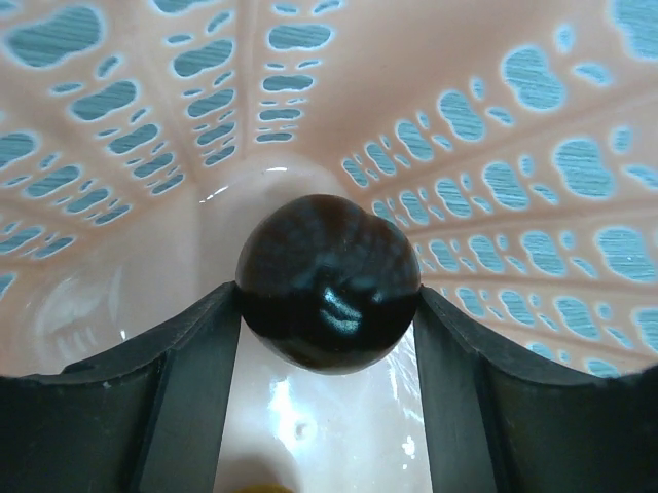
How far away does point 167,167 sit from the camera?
0.129 meters

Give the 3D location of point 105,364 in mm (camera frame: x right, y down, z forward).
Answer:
(-42, 22, 75)

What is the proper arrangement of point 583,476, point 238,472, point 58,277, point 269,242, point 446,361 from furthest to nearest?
point 238,472, point 58,277, point 269,242, point 446,361, point 583,476

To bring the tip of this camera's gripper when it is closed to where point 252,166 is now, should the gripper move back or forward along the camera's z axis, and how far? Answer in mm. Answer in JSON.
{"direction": "forward", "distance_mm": 20}

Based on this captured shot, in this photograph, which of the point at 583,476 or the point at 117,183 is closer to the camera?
the point at 583,476

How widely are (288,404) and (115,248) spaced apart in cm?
10.0

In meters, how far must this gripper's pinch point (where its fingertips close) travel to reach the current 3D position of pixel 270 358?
0.051

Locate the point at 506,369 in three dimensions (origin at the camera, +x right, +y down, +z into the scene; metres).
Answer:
(0.033, 0.022, 0.074)

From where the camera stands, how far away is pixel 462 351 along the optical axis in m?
0.089

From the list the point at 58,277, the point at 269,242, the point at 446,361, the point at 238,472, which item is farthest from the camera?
the point at 238,472

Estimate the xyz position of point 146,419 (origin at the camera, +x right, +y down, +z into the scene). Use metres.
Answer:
(-0.033, 0.031, 0.072)

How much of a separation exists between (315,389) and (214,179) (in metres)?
0.104

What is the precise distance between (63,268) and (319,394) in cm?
11.9

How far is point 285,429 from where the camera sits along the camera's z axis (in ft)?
0.600

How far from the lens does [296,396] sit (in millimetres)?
184

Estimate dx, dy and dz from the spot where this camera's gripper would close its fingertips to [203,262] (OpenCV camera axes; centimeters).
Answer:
(-5.1, -1.1, 2.1)

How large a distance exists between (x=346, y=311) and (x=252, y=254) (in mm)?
34

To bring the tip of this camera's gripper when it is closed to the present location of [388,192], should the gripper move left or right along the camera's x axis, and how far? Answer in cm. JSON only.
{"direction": "right", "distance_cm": 2.5}

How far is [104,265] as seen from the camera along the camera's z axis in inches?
6.25

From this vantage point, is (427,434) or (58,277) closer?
(427,434)

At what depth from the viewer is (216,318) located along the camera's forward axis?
11.6cm

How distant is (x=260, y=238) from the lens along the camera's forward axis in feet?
0.409

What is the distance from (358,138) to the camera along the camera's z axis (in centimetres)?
14.4

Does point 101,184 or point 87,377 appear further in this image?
point 101,184

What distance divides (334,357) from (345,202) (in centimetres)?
4.9

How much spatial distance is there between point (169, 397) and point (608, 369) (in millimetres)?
114

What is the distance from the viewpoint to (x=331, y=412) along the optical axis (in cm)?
18.8
